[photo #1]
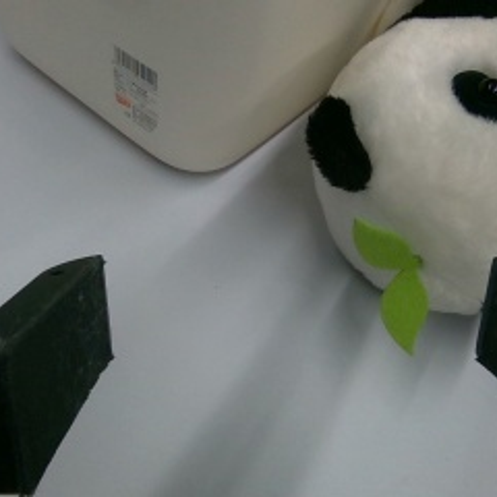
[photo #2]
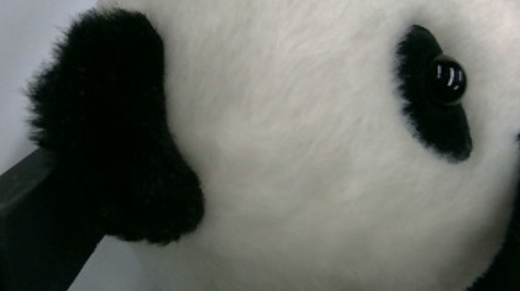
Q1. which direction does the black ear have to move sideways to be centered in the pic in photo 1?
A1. Left

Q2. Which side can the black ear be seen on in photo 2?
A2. Left

